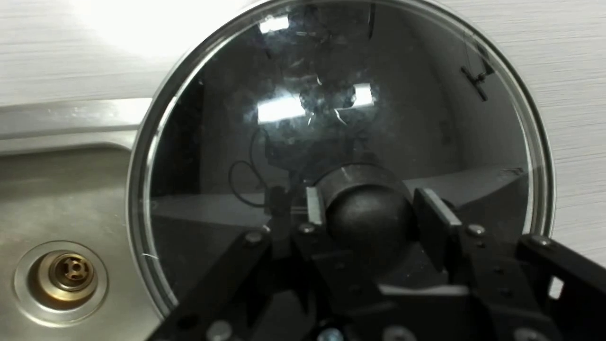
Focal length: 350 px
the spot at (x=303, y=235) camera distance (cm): 12.2
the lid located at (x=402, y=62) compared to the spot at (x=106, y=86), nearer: lid located at (x=402, y=62)
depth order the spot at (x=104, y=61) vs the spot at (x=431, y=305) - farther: spot at (x=104, y=61)
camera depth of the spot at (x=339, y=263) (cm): 9.9
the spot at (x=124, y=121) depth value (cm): 27.9
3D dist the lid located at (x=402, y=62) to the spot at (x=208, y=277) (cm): 16.6
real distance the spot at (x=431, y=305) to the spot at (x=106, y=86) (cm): 28.8
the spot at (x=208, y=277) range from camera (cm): 9.9
